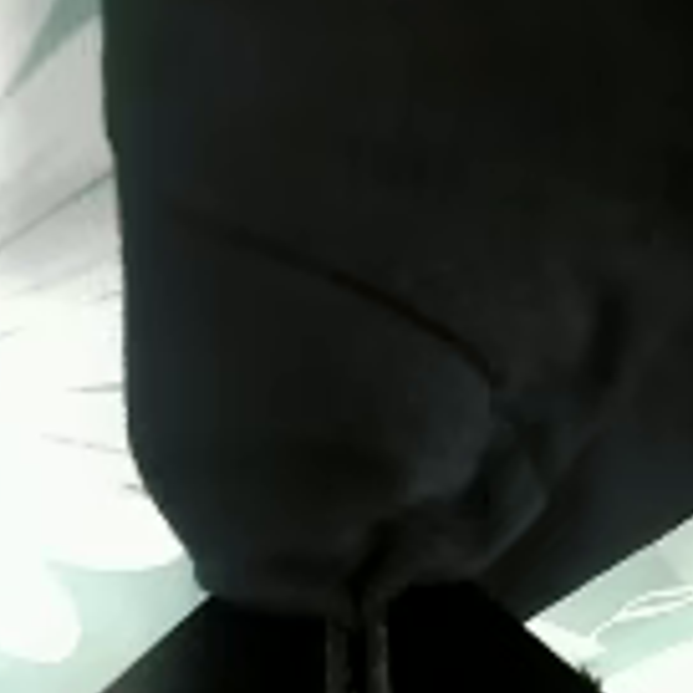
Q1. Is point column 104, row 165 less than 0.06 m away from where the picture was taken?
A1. No

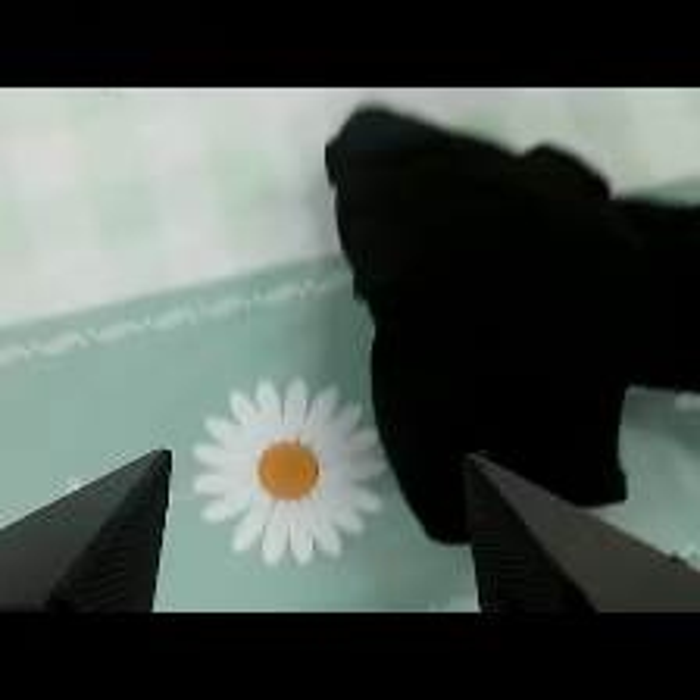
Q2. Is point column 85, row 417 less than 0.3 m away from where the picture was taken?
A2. No

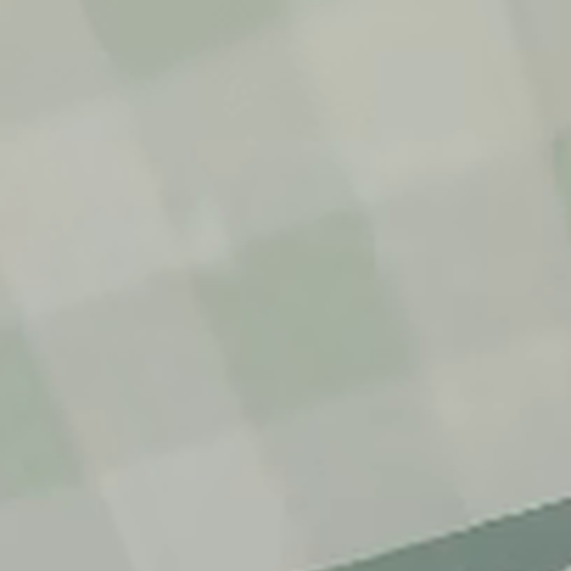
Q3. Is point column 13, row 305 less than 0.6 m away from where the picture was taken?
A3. Yes

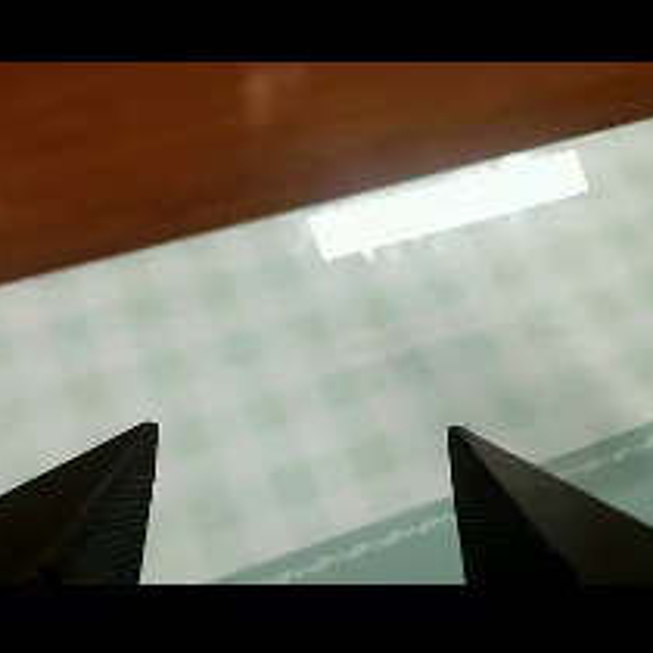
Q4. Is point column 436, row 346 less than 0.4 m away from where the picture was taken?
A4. No

